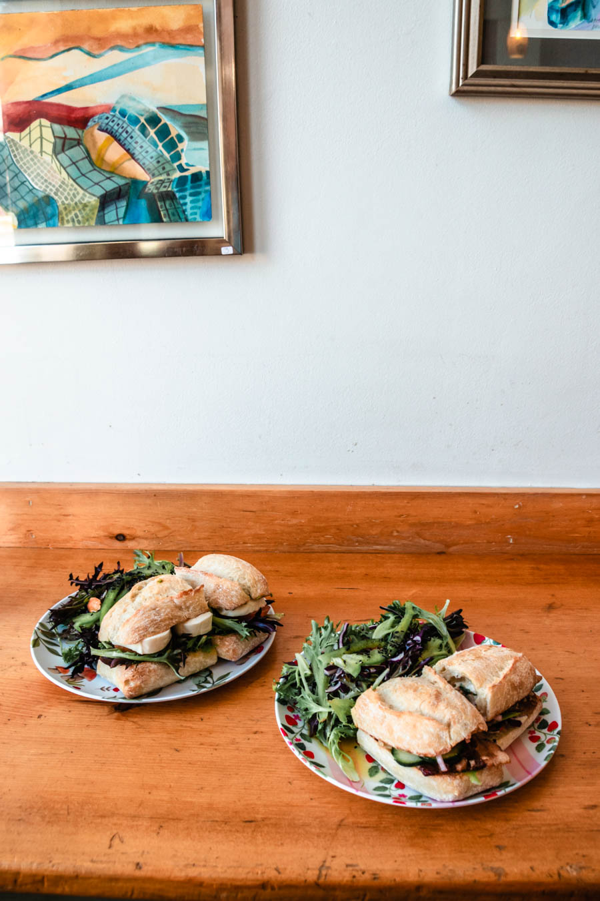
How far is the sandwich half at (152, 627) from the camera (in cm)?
83.4
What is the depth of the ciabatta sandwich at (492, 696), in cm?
71.8
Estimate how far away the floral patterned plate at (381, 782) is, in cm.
69.8
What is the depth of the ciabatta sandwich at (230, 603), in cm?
91.2
